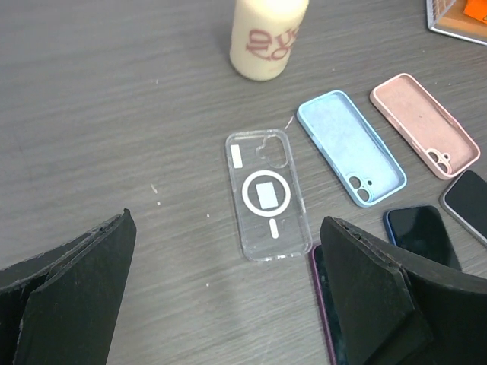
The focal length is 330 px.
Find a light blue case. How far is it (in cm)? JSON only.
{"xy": [354, 150], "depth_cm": 40.9}
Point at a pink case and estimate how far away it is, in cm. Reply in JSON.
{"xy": [425, 125], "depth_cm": 43.6}
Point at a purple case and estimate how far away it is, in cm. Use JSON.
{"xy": [313, 264], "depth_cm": 34.8}
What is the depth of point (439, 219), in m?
0.383
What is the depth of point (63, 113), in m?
0.388
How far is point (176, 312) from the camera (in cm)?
32.2
